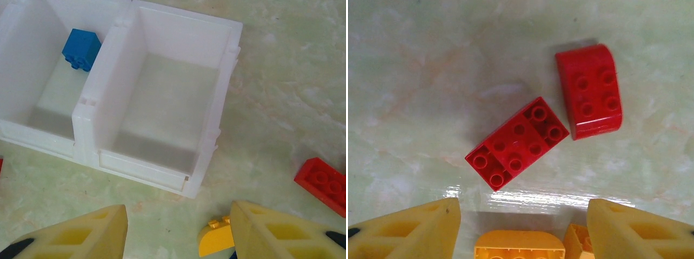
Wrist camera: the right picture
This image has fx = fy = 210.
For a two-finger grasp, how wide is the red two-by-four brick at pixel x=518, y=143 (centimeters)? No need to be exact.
Approximately 3 cm.
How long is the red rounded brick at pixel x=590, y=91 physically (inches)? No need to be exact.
Estimated 2 in.
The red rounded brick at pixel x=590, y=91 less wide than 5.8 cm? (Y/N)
Y
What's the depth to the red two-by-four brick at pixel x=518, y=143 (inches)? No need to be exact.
The red two-by-four brick at pixel x=518, y=143 sits about 5 in away.
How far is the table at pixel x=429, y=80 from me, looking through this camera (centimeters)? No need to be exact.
That's 15 cm.
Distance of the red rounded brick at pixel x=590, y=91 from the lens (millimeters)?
Looks like 133 mm.
